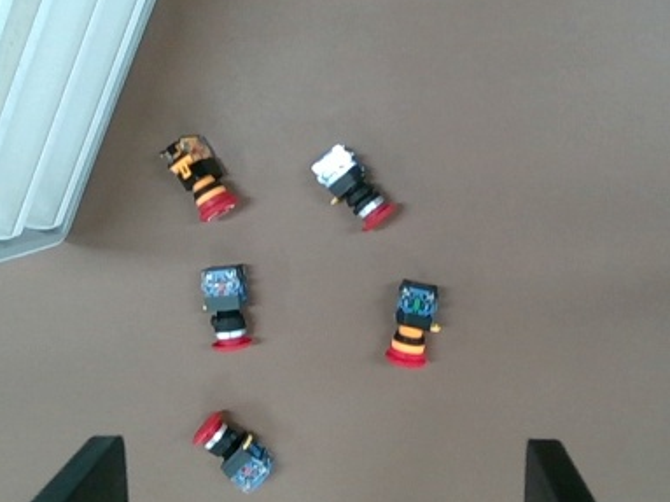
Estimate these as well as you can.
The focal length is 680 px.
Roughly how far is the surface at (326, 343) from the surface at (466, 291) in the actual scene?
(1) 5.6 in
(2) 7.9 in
1
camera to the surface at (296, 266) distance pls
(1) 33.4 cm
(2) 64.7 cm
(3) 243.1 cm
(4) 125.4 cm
2
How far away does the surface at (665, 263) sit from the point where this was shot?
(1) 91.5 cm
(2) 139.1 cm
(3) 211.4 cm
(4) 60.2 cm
4
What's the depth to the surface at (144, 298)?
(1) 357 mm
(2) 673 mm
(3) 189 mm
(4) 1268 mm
2
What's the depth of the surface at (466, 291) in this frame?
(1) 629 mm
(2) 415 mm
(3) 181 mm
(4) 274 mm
1
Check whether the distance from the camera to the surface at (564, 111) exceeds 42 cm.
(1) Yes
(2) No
1
